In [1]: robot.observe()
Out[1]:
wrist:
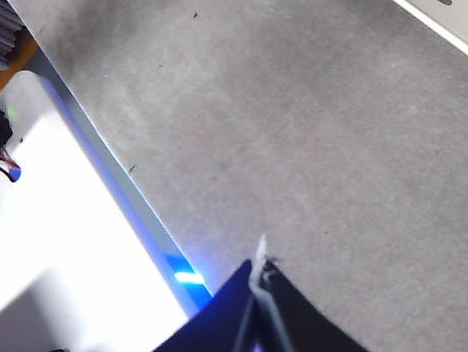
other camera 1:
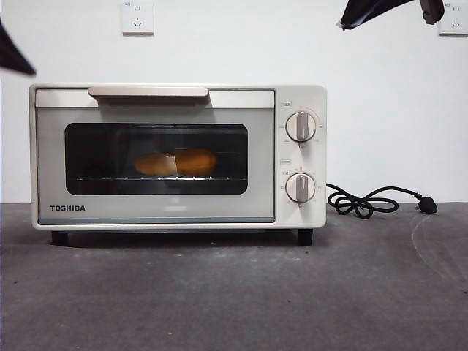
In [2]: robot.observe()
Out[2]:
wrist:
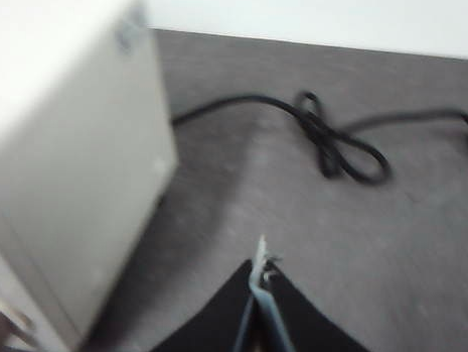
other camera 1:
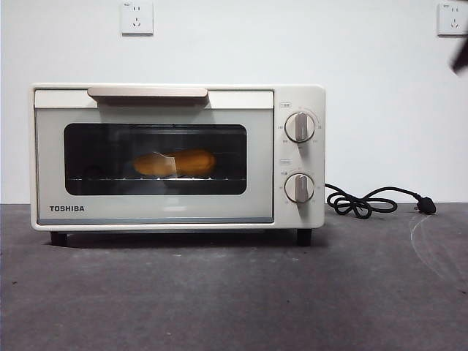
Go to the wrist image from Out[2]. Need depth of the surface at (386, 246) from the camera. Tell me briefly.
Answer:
Around 15.3 in.
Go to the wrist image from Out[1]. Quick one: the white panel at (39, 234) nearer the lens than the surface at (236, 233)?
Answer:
No.
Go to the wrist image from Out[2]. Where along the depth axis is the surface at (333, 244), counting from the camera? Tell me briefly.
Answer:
The surface at (333, 244) sits about 15.5 in away.
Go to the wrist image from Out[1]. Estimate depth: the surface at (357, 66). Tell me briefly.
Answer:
13.9 in or so.
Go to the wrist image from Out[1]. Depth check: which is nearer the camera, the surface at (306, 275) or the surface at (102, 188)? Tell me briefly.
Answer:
It's the surface at (306, 275).
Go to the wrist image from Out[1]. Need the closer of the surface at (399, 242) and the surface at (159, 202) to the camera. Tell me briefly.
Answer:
The surface at (399, 242), it seems.
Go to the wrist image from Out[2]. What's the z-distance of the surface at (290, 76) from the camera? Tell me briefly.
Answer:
It's roughly 23.2 in from the lens.
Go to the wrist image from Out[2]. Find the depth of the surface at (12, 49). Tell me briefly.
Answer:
10.3 in or so.
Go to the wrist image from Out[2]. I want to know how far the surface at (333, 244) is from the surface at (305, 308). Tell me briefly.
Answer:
About 12.1 in.
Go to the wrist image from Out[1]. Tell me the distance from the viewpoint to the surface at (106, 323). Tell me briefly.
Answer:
About 16.9 in.
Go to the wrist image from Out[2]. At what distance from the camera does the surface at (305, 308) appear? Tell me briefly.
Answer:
That's 3.8 in.
